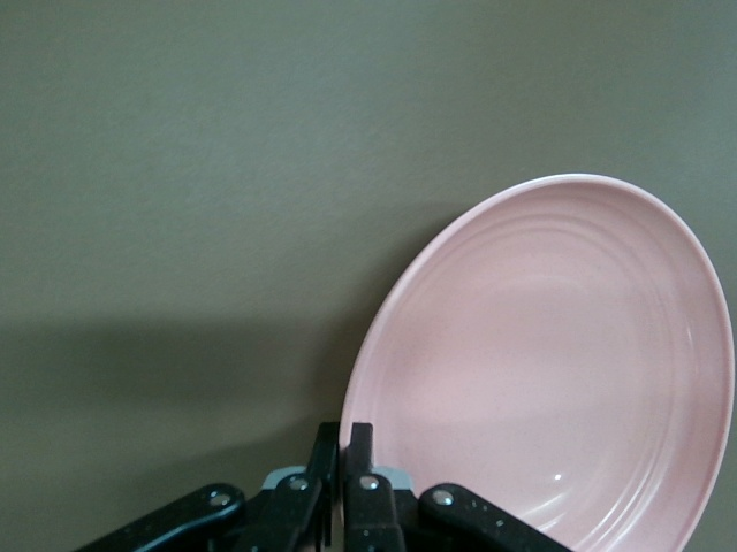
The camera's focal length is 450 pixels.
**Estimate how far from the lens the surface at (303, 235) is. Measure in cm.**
Around 16.7 centimetres.

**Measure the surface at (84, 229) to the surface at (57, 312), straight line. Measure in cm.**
Around 2.8 centimetres.

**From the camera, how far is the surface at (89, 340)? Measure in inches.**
Around 5.8 inches.

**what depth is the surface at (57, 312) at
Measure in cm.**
Around 14.3 centimetres.

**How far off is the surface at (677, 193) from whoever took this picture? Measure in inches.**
Around 8.9 inches.

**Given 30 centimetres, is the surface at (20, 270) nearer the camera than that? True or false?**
True.

